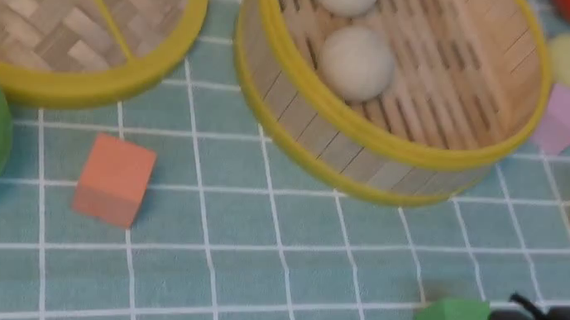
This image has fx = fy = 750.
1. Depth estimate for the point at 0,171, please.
About 0.381 m from the camera.
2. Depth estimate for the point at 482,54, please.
About 0.588 m from the camera.
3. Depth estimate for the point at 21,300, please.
About 0.381 m from the camera.
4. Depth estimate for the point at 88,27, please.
About 0.457 m from the camera.
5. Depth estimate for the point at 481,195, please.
About 0.563 m from the camera.
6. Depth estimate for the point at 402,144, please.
About 0.453 m from the camera.
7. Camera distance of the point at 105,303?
I'd say 0.399 m.
